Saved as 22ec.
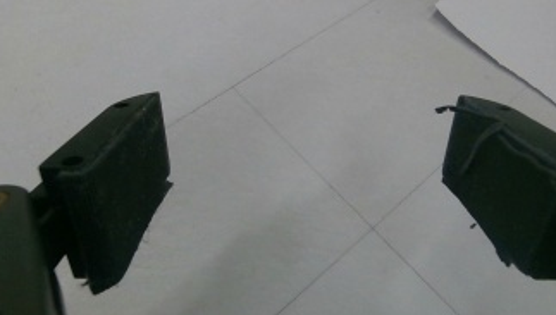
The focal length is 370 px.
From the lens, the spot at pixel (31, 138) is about 6.6 inches away.
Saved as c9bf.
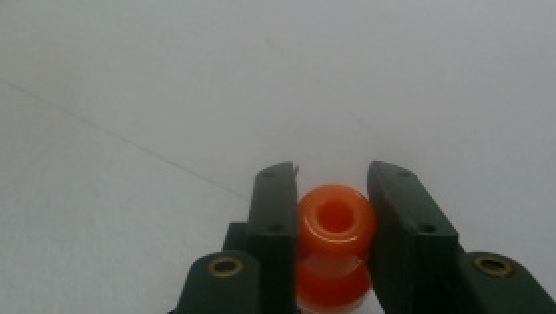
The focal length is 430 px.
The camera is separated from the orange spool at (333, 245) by 3.5 inches.
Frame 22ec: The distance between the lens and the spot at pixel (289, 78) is 7.2 inches.
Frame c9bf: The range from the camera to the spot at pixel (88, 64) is 8.7 inches.
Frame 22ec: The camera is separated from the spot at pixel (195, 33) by 7.8 inches.
